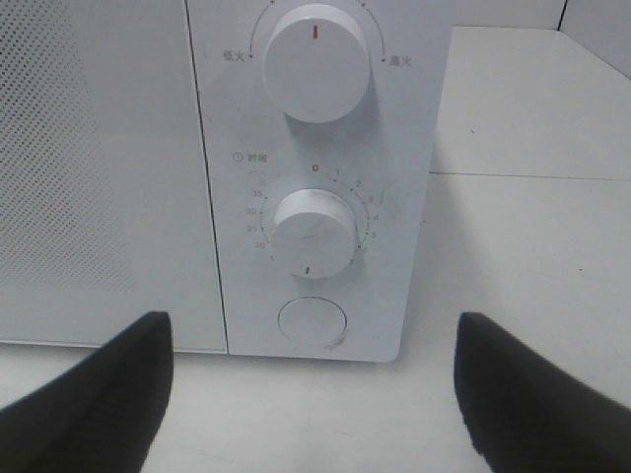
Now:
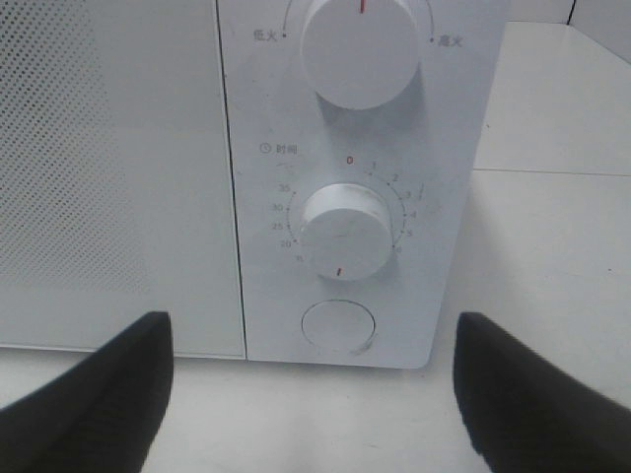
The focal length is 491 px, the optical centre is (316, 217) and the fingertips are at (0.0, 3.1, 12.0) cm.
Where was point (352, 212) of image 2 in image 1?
[317, 216]
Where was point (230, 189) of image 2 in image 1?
[207, 194]
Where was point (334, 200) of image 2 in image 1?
[301, 205]
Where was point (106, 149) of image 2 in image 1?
[91, 153]
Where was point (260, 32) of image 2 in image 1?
[229, 52]
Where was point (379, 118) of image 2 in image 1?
[339, 130]
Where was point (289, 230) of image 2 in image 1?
[262, 232]
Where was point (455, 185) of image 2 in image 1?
[412, 191]
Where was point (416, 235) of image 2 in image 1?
[380, 236]
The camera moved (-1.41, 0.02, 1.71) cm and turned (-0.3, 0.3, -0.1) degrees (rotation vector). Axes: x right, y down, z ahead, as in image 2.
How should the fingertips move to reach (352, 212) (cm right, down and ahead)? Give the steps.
Same point in image 1: (317, 216)
Lens distortion: small
With the camera's turn undone = (317, 216) rotated by (0.3, -0.3, 0.1) degrees = (314, 213)
Disparity in x = 314 − 352 = -38 px
Pixels from centre = 314 − 316 = -2 px
Depth = (focal length × move right − pixels from centre × move ahead) ÷ disparity = (491 × (-1.41) − (-2) × 1.71) ÷ (-38) = (-692.31 − (-3.42)) ÷ (-38) = -688.89 ÷ (-38) = 18.1 cm
Right of the camera = (x − centre x) × depth ÷ focal length = (352 − 316) × 18.1 ÷ 491 = 1.3 cm
Down from the camera = (y − centre y) × depth ÷ focal length = (212 − 217) × 18.1 ÷ 491 = -0.2 cm
From the fingertips = (right, down, depth) − fingertips = (1.3, -0.2, 18.1) − (0.0, 3.1, 12.0) = (1.3, -3.3, 6.1) cm
If I closed now, would that point be between the fingertips? no
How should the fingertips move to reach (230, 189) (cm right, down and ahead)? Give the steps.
Same point in image 1: (207, 194)
Lens distortion: small
With the camera's turn undone = (207, 194) rotated by (0.3, -0.3, 0.1) degrees = (204, 191)
Disparity in x = 204 − 230 = -26 px
Pixels from centre = 204 − 316 = -112 px
Depth = (focal length × move right − pixels from centre × move ahead) ÷ disparity = (491 × (-1.41) − (-112) × 1.71) ÷ (-26) = (-692.31 − (-191.52)) ÷ (-26) = -500.79 ÷ (-26) = 19.3 cm
Right of the camera = (x − centre x) × depth ÷ focal length = (230 − 316) × 19.3 ÷ 491 = -3.4 cm
Down from the camera = (y − centre y) × depth ÷ focal length = (189 − 217) × 19.3 ÷ 491 = -1.1 cm
From the fingertips = (right, down, depth) − fingertips = (-3.4, -1.1, 19.3) − (0.0, 3.1, 12.0) = (-3.4, -4.2, 7.3) cm
If I closed now, would that point be between the fingertips? no
